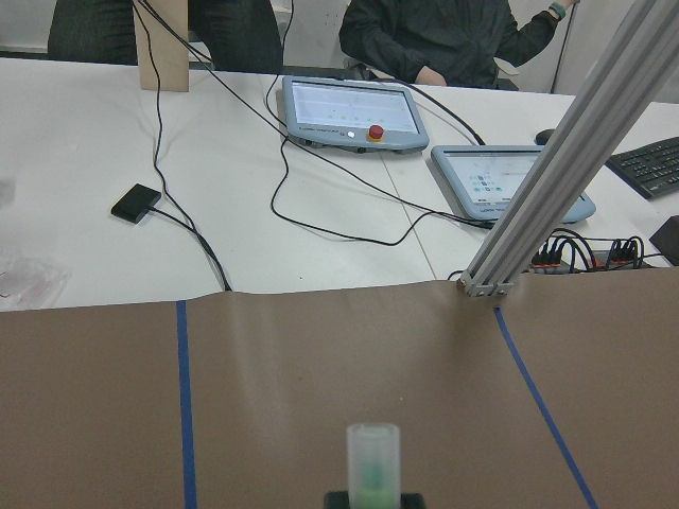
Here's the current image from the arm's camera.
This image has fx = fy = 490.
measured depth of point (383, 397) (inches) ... 21.4
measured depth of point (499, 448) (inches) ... 21.0
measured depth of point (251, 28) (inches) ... 45.6
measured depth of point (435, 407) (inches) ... 21.6
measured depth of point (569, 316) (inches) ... 26.8
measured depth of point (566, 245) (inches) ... 37.0
